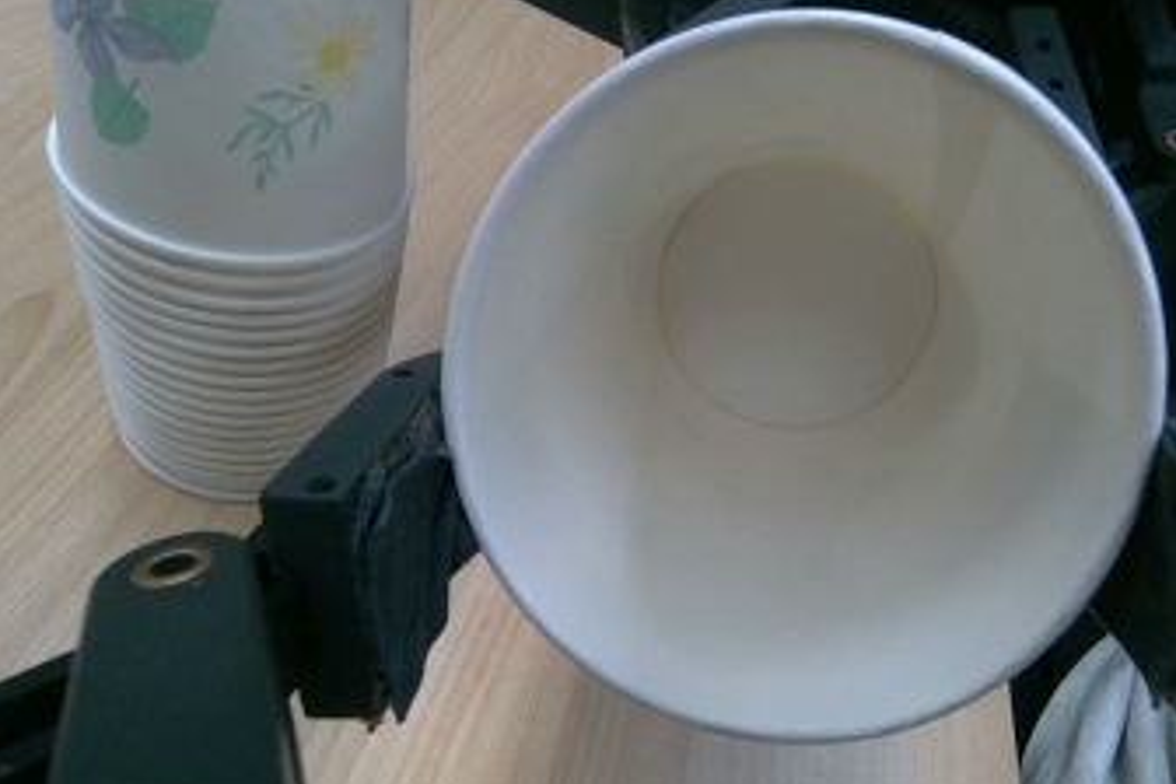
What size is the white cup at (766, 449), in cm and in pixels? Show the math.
True span ≈ 7.4 cm
Edges: (642, 698), (968, 47)
Span in pixels = √((968 − 642)² + (698 − 47)²) = 728 px
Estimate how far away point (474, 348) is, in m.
0.082
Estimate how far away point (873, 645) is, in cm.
8.9
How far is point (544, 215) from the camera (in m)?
0.087
